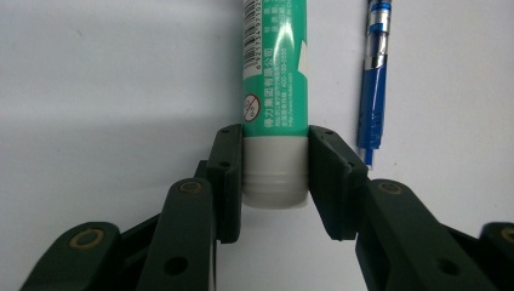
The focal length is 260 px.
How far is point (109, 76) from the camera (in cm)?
9.9
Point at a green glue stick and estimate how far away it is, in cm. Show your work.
Location: (275, 125)
Edge pixels: (244, 104), (307, 104)
Span in pixels = 307 - 244 = 63 px
Real span ≈ 2.3 cm
Distance = focal length * real span / span in pixels = 260 * 2.3 / 63 = 9.5 cm
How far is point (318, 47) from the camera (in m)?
0.139
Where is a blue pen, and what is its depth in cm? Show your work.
Location: (378, 53)
Edge pixels: (362, 83), (384, 84)
Span in pixels = sqrt((384 - 362)^2 + (84 - 83)^2) = 22 px
Real span ≈ 1.2 cm
Distance = focal length * real span / span in pixels = 260 * 1.2 / 22 = 14.2 cm
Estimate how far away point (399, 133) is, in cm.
16.3
